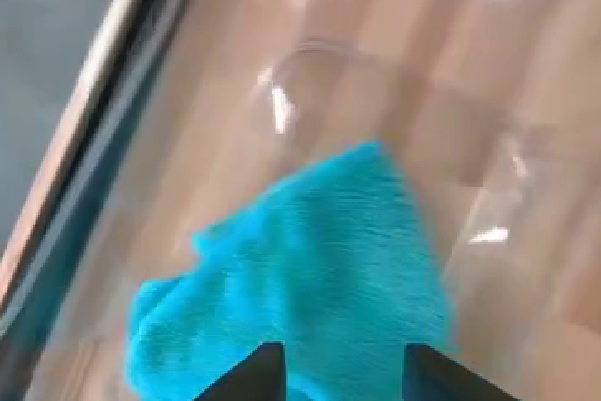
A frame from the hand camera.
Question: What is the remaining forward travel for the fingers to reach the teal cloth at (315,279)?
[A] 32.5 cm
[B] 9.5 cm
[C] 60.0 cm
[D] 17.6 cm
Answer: [B] 9.5 cm

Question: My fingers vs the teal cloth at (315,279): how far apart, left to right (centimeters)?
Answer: 0.6 cm left.

